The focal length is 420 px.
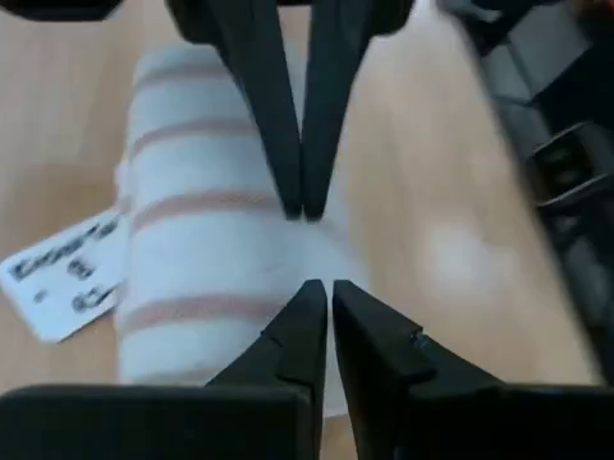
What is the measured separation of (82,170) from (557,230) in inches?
11.45

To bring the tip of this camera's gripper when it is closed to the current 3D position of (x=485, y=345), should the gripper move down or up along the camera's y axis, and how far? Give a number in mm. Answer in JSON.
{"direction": "down", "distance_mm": 42}

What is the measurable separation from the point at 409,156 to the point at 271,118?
18.6cm

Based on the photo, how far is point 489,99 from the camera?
1.198 feet

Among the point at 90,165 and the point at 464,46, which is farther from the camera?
the point at 464,46

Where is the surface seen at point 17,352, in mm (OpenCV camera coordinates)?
(-96, 40, 131)

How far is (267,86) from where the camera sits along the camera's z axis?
10.6 cm

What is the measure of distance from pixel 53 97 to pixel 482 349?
0.245 metres

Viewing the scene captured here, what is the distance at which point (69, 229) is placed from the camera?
0.513 feet

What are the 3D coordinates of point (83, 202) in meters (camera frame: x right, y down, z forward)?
(-0.091, -0.011, 0.165)

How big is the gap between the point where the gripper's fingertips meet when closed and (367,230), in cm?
12.2

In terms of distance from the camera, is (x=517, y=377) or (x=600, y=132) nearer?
(x=517, y=377)

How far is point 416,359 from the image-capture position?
0.065m

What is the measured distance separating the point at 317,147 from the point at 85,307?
102 millimetres

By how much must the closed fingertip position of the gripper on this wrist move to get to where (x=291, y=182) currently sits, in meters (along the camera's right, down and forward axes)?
(-0.010, -0.033, 0.002)

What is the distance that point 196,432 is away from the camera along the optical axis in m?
0.035

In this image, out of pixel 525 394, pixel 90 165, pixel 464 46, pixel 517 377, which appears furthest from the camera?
pixel 464 46

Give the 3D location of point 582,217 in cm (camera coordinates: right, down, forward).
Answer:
(18.2, -0.8, 27.9)

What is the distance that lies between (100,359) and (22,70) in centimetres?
13.6

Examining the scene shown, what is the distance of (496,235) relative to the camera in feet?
0.904

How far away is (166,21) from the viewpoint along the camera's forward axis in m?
0.238

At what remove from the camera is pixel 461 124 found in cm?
32.3

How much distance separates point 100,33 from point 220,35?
144mm

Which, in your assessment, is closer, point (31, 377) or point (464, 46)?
point (31, 377)

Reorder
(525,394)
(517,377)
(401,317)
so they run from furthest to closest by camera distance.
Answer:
(517,377)
(401,317)
(525,394)

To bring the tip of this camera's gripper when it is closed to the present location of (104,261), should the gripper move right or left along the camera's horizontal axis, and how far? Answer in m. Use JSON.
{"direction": "left", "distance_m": 0.084}

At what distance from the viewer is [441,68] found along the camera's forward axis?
35.5 cm
